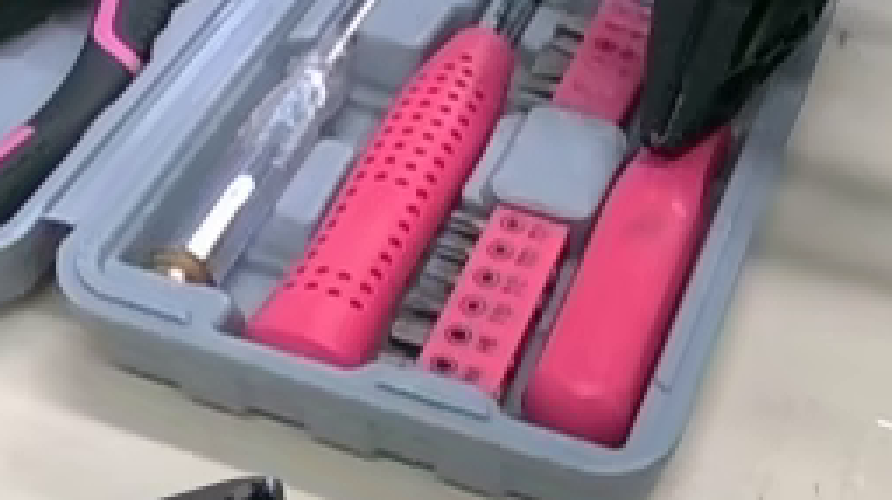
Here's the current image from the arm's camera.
the smooth pink handle near (624,274) aperture needed ... 21mm
the smooth pink handle near (624,274) range from camera ... 261mm
